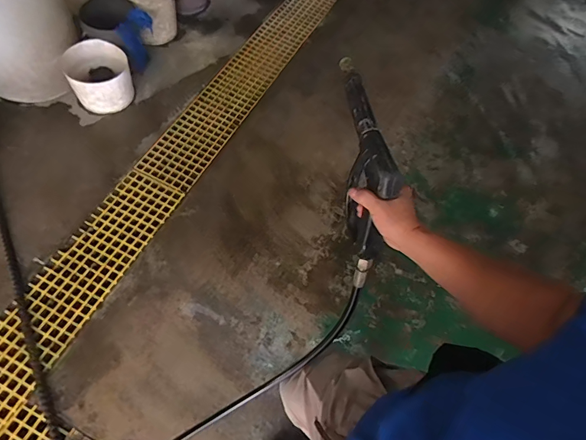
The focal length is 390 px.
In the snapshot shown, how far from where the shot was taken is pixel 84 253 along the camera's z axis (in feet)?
5.103

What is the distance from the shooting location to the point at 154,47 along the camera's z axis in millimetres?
2147

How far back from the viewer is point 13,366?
1.329 m

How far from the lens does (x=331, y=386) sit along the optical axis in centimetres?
69.5

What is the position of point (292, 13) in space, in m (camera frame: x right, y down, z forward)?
(-0.002, -1.332, 2.538)

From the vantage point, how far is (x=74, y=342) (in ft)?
4.534

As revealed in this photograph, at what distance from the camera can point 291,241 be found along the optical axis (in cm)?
166.7

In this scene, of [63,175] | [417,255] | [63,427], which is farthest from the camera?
[63,175]

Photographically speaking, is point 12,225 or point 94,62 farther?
point 94,62

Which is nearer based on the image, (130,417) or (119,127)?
(130,417)

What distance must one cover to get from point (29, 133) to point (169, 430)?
1433mm

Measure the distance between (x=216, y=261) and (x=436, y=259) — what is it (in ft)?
3.832

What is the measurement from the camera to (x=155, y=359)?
1384 millimetres

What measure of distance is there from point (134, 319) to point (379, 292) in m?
0.964

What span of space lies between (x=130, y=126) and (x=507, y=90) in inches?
85.21

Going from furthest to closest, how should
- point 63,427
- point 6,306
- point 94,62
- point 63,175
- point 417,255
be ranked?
point 94,62 → point 63,175 → point 6,306 → point 63,427 → point 417,255

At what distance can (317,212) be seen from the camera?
175.2cm

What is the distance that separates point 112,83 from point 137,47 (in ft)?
0.840

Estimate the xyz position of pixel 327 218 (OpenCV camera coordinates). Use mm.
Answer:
(153, -7, 1734)

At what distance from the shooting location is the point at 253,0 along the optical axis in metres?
2.512

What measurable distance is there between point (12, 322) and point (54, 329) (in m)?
0.147

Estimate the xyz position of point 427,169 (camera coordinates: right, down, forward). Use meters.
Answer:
(0.677, -0.253, 1.967)

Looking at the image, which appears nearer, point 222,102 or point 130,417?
point 130,417
